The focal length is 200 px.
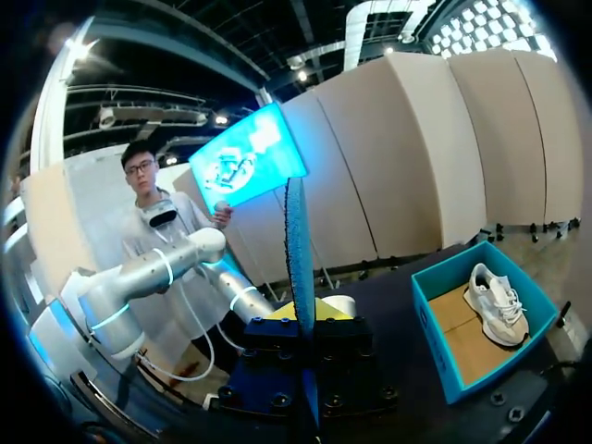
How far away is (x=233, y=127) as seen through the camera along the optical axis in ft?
4.46

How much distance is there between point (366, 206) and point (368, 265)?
2.231 feet

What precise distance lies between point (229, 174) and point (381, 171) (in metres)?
1.27

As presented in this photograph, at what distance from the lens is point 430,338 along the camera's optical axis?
0.37 m

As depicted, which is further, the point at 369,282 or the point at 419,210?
the point at 419,210

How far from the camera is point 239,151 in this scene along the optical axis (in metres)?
1.44

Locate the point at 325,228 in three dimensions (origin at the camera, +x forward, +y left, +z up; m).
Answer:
(1.948, -0.162, -0.012)

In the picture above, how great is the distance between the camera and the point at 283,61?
3.73 meters

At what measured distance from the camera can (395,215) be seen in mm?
1581

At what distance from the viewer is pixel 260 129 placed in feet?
4.40

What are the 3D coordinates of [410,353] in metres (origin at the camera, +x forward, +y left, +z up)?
(0.396, -0.276, -0.343)

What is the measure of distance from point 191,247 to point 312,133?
1430 millimetres

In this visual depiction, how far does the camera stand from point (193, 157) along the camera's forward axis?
1.53 m

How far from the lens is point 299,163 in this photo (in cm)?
140.8

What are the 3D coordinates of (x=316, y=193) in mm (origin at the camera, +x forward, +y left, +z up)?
(1786, -73, 314)

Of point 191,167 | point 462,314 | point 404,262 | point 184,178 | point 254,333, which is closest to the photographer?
point 254,333

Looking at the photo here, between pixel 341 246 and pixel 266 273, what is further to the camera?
pixel 266 273

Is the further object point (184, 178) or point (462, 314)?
point (184, 178)

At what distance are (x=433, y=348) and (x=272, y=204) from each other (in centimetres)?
192.1

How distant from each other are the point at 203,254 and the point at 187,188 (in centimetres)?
220.0

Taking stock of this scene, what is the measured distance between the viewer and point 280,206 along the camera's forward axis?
80.42 inches

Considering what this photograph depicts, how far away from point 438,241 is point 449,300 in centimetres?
116.5

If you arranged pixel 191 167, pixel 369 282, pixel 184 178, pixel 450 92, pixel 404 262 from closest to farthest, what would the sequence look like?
pixel 369 282, pixel 450 92, pixel 191 167, pixel 404 262, pixel 184 178
